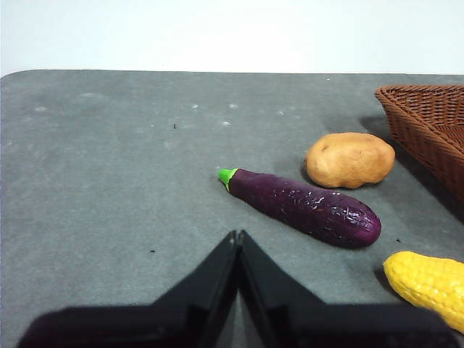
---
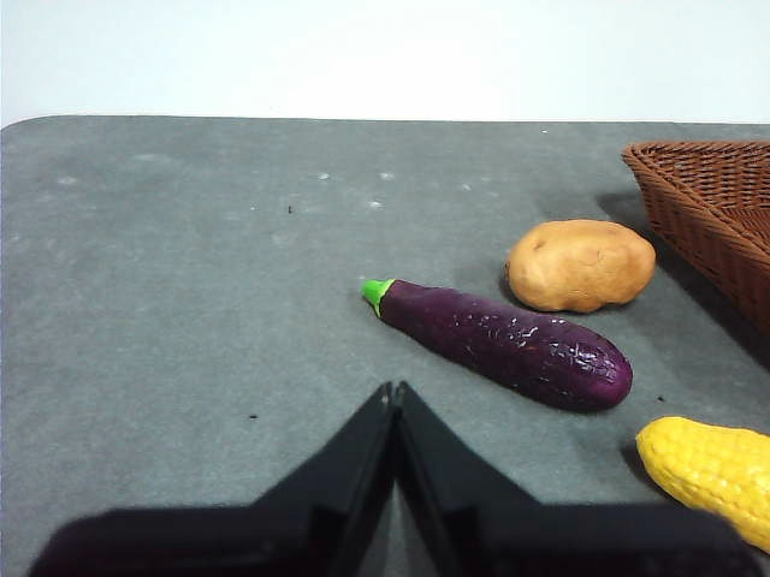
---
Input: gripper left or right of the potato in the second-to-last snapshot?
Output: left
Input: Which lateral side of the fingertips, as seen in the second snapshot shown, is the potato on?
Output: right
